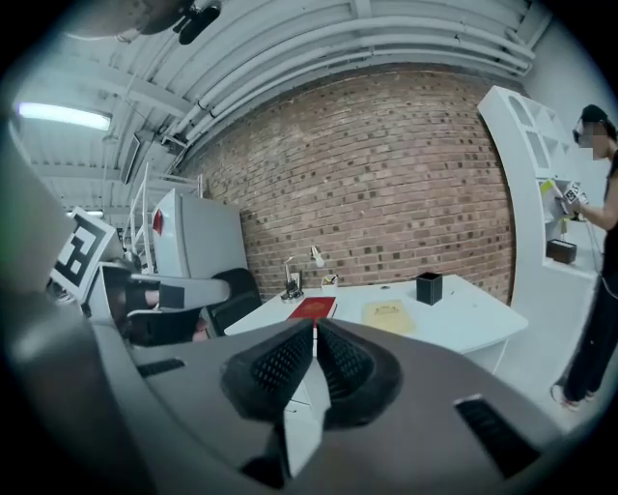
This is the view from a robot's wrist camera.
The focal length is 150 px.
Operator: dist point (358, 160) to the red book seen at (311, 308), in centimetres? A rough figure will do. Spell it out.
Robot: Ninety-three centimetres.
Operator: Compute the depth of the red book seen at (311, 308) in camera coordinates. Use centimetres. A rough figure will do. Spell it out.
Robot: Sixty-one centimetres.
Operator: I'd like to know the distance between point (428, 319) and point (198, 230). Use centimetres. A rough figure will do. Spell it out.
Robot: One hundred twenty-three centimetres.
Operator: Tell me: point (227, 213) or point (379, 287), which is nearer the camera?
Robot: Point (379, 287).
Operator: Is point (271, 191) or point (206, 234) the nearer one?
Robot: Point (206, 234).
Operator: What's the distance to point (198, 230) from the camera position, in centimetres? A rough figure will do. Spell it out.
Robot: Seventy-six centimetres.
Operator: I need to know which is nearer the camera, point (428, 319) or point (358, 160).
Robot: Point (428, 319).
